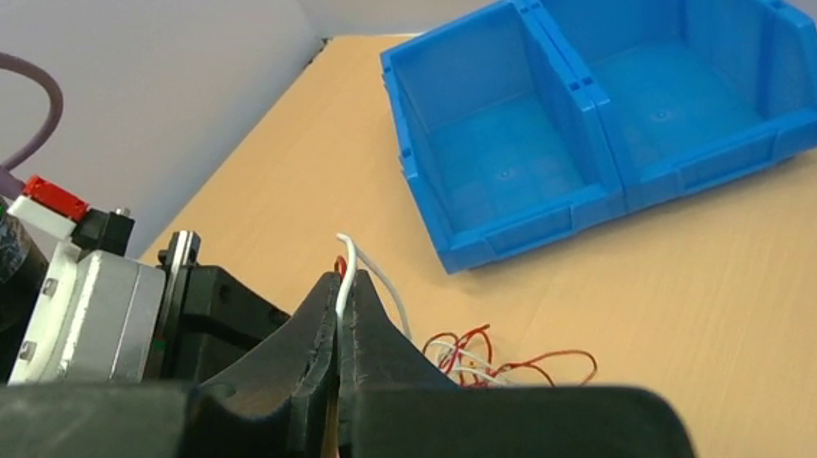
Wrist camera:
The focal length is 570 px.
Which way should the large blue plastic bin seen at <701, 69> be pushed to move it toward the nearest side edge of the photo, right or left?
Right.

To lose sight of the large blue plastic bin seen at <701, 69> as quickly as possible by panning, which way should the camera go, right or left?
Left.

